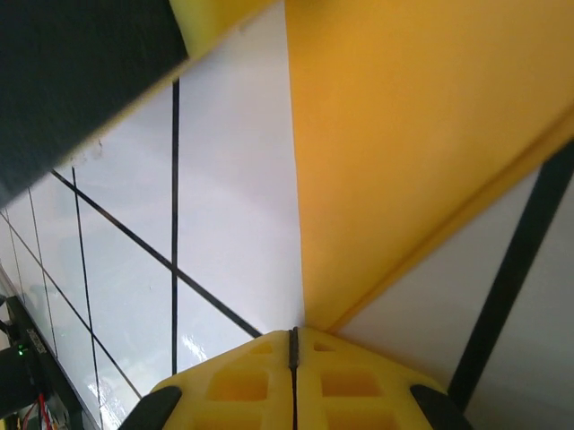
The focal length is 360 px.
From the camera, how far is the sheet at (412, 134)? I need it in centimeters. 6.3cm.
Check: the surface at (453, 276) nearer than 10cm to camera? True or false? True.
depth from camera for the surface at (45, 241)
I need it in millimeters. 268mm.
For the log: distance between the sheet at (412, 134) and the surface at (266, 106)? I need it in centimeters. 3.8cm.
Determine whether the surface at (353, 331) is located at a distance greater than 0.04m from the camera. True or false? True.
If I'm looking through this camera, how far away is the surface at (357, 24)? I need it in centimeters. 6.6cm.
